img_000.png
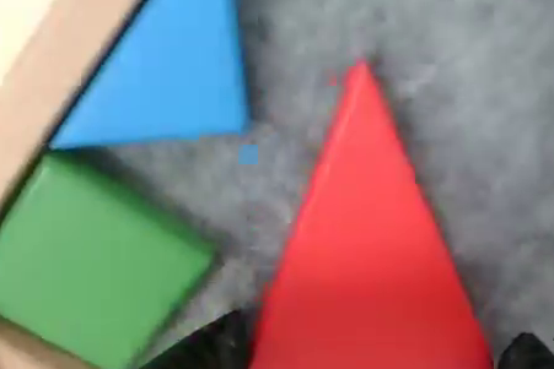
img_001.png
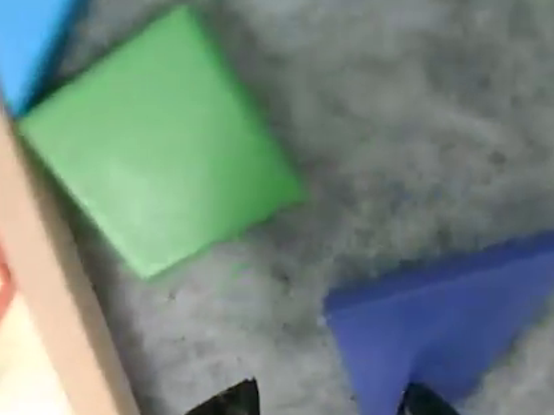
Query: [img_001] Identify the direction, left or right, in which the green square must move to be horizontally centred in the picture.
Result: right
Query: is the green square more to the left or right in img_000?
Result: left
